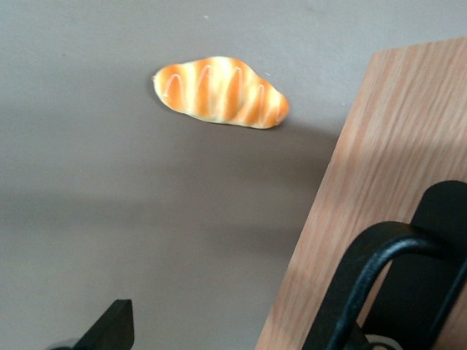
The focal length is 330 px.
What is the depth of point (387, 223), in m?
0.13
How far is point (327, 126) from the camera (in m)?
0.37
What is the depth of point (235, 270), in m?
0.40
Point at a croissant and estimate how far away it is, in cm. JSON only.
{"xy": [221, 93], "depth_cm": 29.8}
